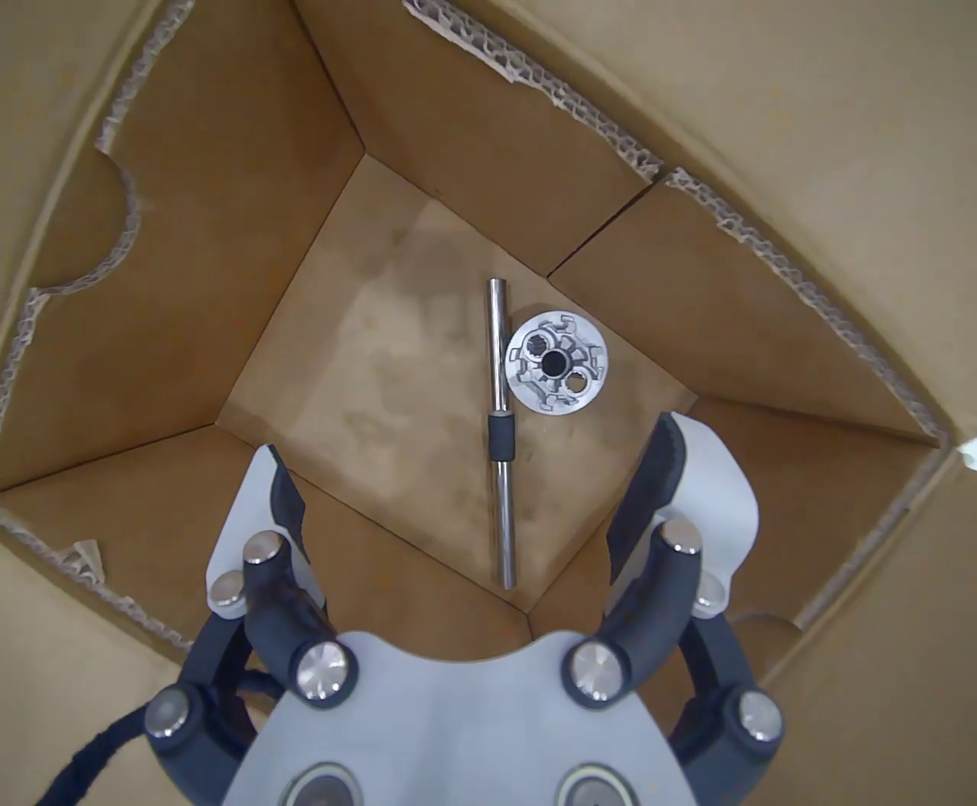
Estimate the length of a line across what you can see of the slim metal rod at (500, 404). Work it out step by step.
Real size: about 22.9 cm
Edge pixels: (497, 278), (505, 589)
Size in pixels = sqrt((505 - 497)^2 + (589 - 278)^2) = 311 px
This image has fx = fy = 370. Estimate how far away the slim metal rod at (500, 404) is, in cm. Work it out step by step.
Distance from the camera = focal length * real size / size in pixels = 370 * 22.9 / 311 = 27.2 cm
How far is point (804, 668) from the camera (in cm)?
13.5
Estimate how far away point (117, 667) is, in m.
0.130
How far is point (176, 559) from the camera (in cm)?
16.6
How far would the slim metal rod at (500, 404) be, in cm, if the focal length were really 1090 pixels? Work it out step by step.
Distance from the camera = focal length * real size / size in pixels = 1090 * 22.9 / 311 = 80.3 cm
